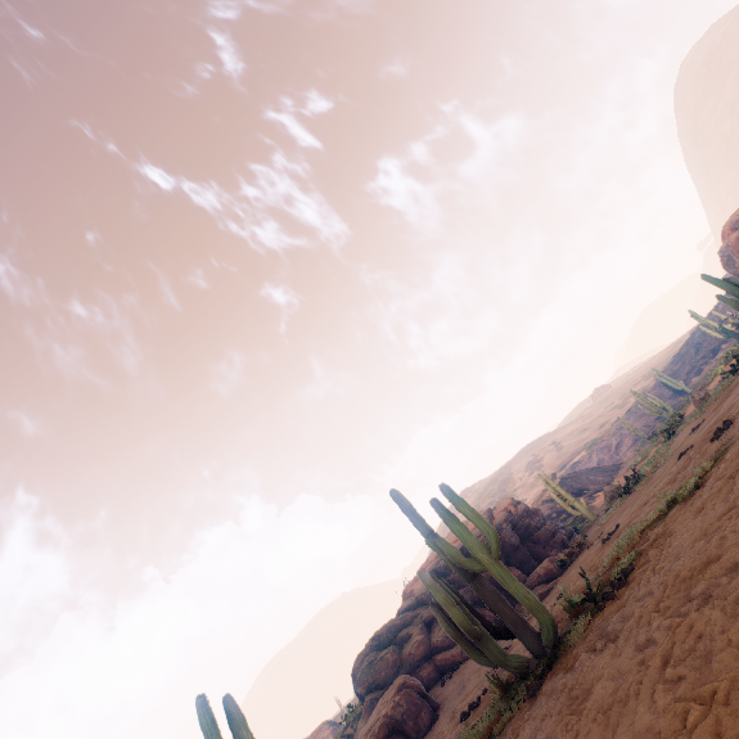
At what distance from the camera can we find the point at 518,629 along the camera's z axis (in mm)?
7150

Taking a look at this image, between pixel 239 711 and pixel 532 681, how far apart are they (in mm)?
5443

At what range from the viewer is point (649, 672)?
10.8 feet

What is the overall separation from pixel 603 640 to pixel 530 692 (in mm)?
1747

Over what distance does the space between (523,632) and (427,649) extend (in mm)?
12258

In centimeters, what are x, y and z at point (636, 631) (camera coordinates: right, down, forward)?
(282, 274, 433)

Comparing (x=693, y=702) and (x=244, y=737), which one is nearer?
(x=693, y=702)

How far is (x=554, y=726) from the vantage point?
4.31 m

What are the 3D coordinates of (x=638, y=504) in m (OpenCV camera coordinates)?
(7.38, 3.68, 11.18)

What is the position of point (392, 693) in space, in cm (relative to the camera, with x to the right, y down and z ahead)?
(81, 1044, 1362)

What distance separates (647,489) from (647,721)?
36.9 feet

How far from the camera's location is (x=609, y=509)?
16.6m

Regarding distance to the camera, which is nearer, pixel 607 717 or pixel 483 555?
pixel 607 717

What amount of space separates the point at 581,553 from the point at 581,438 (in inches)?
2413

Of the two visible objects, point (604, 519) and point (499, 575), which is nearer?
point (499, 575)

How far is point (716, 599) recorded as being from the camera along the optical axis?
332cm

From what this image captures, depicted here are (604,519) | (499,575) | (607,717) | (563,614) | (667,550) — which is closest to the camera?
(607,717)

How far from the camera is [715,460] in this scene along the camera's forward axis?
7317mm

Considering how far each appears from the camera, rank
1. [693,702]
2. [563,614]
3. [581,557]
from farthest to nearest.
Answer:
[581,557] > [563,614] > [693,702]

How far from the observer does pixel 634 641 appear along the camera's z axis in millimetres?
4193

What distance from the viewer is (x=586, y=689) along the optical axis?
436 cm

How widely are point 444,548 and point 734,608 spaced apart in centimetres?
528

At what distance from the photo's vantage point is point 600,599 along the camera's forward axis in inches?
269
